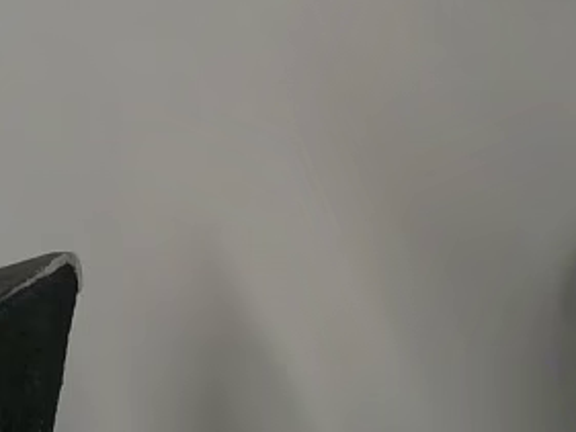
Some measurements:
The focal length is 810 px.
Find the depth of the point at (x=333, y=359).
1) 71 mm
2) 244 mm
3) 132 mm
3) 132 mm
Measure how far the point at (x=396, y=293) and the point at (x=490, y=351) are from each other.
17 mm
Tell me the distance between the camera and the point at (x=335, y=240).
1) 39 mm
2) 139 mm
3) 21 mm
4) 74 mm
2) 139 mm
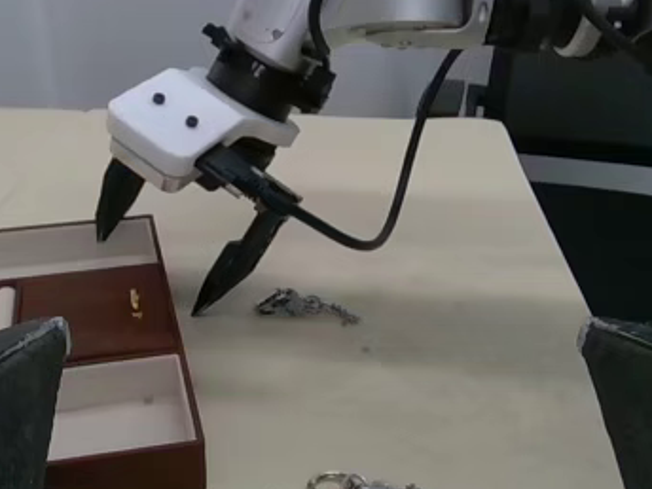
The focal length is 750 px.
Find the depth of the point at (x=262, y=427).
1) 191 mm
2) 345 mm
2) 345 mm
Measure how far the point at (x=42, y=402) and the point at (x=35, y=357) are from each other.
6 mm
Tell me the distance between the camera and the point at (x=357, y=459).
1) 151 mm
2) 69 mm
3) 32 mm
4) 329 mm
4) 329 mm
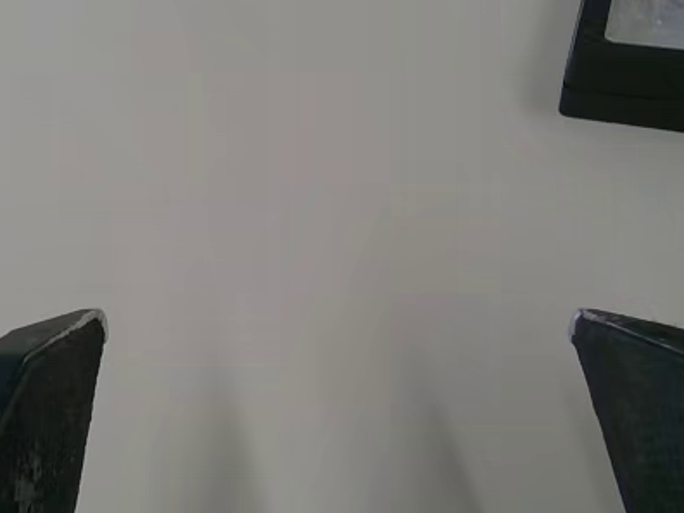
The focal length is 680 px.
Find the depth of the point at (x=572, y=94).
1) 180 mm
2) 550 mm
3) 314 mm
1) 180 mm
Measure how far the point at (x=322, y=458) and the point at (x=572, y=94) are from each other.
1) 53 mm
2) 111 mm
2) 111 mm
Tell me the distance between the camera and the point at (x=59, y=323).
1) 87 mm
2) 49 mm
1) 87 mm
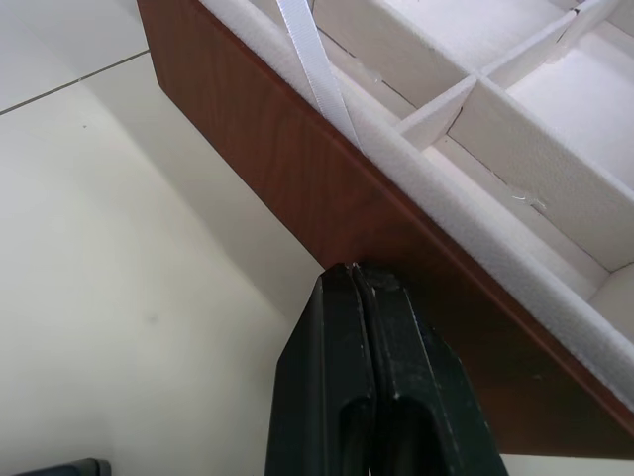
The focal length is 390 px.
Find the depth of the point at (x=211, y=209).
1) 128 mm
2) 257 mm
1) 128 mm
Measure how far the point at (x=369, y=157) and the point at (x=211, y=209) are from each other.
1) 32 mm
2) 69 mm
2) 69 mm
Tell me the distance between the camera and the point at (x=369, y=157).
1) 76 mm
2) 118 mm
1) 76 mm
